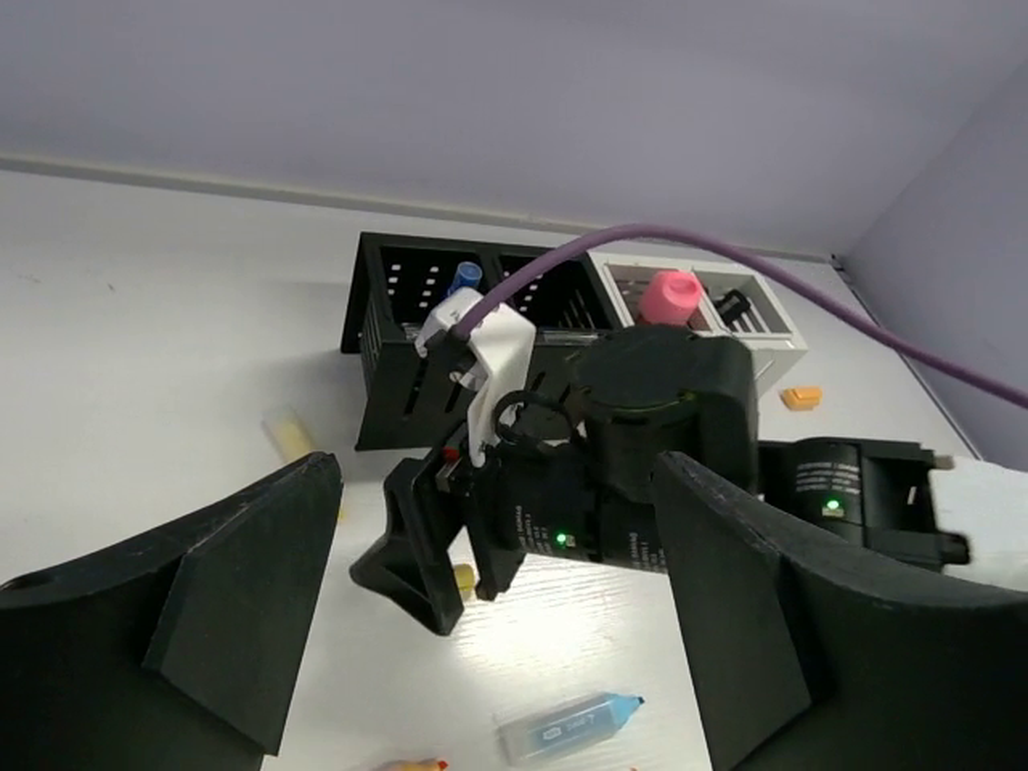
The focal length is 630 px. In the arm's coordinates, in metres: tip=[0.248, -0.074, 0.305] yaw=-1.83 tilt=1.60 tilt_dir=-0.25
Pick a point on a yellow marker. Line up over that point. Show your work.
Yellow marker: pixel (286, 432)
Spot straight below the gripper: (349, 741)
Error right in the picture ≈ -0.080 m
Error up in the picture ≈ 0.198 m
Picture right, in the arm's axes = (cos(yaw), sin(yaw)) = (cos(-1.83), sin(-1.83)) = (-0.256, -0.967)
Picture up, in the arm's axes = (-sin(yaw), cos(yaw)) = (0.967, -0.256)
Move = error right * picture right + error up * picture up = -0.080 * (-0.256, -0.967) + 0.198 * (0.967, -0.256) = (0.212, 0.027) m
Target = tip + move = (0.248, -0.074) + (0.212, 0.027) = (0.460, -0.047) m
Length of the move = sqrt(0.212^2 + 0.027^2) = 0.214 m
Lined up to begin with (within 0.02 m)? 0.214 >= 0.02, so no
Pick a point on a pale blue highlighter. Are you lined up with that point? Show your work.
Pale blue highlighter: pixel (575, 726)
Spot straight below the gripper: (349, 741)
Error right in the picture ≈ 0.140 m
Error up in the picture ≈ 0.015 m
Picture right, in the arm's axes = (cos(yaw), sin(yaw)) = (cos(-1.83), sin(-1.83)) = (-0.256, -0.967)
Picture up, in the arm's axes = (-sin(yaw), cos(yaw)) = (0.967, -0.256)
Move = error right * picture right + error up * picture up = 0.140 * (-0.256, -0.967) + 0.015 * (0.967, -0.256) = (-0.021, -0.139) m
Target = tip + move = (0.248, -0.074) + (-0.021, -0.139) = (0.227, -0.213) m
Length of the move = sqrt((-0.021)^2 + (-0.139)^2) = 0.141 m
Lined up (within 0.02 m)? 0.141 >= 0.02, so no
